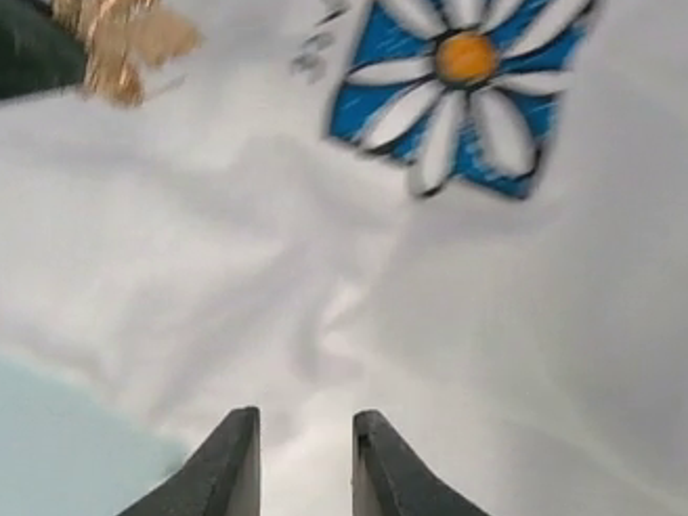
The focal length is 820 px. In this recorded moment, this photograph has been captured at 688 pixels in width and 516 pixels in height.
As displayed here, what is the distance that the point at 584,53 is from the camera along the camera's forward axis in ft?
0.727

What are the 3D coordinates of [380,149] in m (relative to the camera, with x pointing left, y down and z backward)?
(-0.011, -0.032, -0.250)

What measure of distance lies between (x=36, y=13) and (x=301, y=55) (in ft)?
0.334

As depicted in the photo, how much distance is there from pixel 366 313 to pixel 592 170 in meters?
0.073

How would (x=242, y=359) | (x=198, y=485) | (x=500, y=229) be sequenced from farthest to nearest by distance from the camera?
(x=242, y=359) > (x=500, y=229) > (x=198, y=485)

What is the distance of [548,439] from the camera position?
21.7 centimetres

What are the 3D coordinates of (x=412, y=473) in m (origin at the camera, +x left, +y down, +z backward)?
(-0.009, 0.028, -0.106)

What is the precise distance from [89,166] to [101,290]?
0.048m

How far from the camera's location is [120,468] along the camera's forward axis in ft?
0.968

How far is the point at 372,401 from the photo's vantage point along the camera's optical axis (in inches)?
9.56

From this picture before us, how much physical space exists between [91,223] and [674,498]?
0.720 ft

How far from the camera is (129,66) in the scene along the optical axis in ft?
0.682

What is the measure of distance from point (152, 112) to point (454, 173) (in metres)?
0.120

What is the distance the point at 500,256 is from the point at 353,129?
0.209ft

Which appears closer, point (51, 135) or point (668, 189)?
point (668, 189)

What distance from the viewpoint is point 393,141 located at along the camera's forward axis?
0.813 ft

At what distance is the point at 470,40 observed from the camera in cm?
23.8

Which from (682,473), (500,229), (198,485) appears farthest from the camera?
(500,229)

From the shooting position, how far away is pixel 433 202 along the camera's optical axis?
0.239 m

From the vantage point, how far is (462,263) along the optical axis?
0.228 meters

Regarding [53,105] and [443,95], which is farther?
[53,105]

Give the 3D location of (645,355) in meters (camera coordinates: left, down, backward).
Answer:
(-0.075, 0.025, -0.205)

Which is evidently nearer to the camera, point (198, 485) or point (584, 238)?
point (198, 485)
